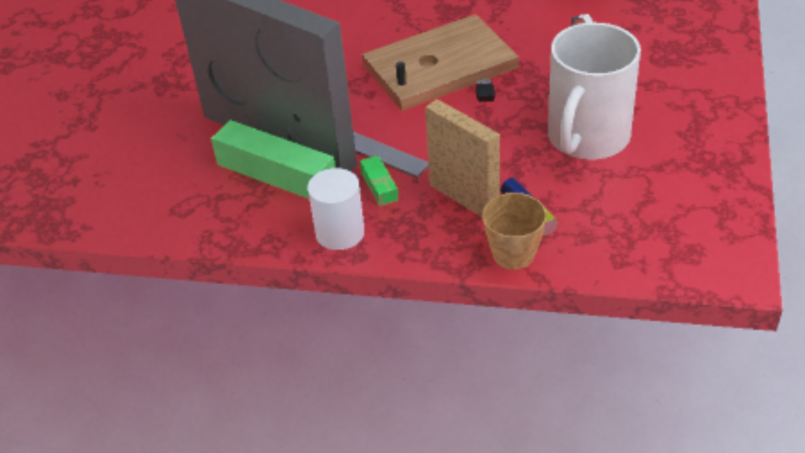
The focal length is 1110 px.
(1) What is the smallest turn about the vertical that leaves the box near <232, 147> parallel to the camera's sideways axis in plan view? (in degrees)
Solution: 30°
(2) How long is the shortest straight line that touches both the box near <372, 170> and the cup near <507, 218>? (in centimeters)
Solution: 10.2 cm
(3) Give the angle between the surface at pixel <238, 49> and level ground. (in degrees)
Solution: 90°
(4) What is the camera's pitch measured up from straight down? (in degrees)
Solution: 45°
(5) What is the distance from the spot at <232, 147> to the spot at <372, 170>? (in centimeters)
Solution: 13.1 cm
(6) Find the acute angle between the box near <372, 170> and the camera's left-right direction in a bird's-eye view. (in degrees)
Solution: 69°
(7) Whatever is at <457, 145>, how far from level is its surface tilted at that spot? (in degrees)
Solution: 90°
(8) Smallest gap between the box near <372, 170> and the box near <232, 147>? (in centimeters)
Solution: 2.5 cm
